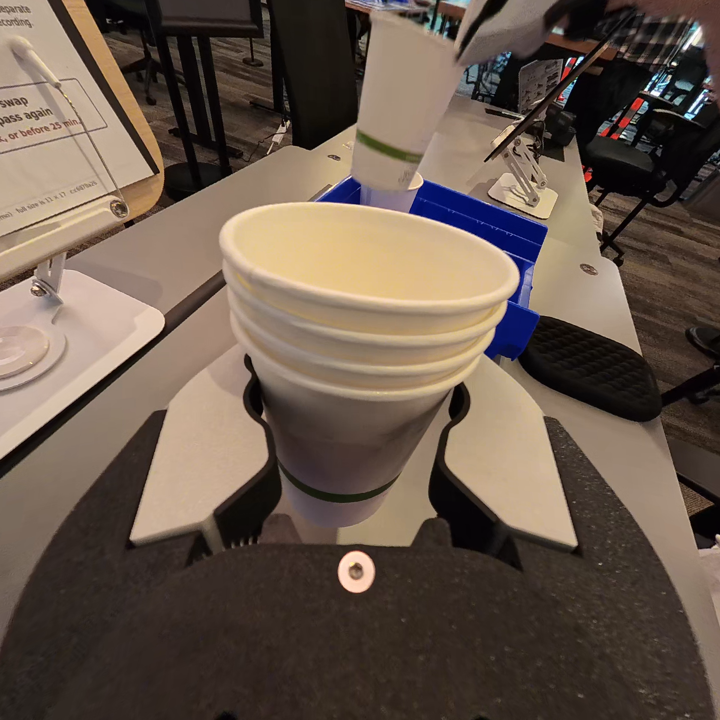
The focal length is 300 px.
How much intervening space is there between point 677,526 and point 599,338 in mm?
239

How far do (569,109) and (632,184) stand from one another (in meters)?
0.538

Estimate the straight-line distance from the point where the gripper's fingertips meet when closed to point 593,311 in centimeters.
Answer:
53.8

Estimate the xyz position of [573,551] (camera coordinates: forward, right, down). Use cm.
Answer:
(5.7, 4.0, 3.6)

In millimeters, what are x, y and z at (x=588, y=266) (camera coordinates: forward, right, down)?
(599, 454, -186)

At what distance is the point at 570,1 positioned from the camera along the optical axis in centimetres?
18.5

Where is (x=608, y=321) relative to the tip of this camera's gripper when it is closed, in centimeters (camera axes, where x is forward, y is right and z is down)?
(34.7, 40.4, -5.5)

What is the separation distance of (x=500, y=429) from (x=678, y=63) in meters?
5.795

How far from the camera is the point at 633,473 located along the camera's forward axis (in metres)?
0.331

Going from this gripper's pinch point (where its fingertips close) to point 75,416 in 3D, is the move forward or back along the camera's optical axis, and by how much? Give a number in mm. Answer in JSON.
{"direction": "forward", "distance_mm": 121}

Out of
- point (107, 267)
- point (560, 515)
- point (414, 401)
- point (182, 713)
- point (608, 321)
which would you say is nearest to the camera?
point (182, 713)

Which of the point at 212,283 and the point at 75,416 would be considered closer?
the point at 75,416

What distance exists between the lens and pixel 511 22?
20.0 cm

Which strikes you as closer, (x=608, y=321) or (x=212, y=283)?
(x=212, y=283)

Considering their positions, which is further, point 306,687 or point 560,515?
point 560,515

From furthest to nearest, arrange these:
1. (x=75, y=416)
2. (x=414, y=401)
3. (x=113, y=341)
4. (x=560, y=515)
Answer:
1. (x=113, y=341)
2. (x=75, y=416)
3. (x=414, y=401)
4. (x=560, y=515)

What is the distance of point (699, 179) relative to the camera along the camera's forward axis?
3.622 meters

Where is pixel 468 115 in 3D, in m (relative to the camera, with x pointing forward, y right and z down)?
(1.267, 0.455, -1.025)

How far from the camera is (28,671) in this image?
0.042 m

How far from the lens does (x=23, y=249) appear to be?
7.23 inches

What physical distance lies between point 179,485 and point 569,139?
5.644 ft

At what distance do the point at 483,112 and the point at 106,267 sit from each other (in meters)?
1.625

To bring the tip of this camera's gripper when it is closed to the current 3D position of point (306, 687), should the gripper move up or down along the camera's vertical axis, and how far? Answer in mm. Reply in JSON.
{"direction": "down", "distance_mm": 49}

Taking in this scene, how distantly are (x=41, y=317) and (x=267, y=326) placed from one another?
1.258 feet

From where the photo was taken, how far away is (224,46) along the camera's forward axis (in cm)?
383.8

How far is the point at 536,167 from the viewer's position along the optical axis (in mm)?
845

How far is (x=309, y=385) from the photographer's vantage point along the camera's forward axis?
0.257ft
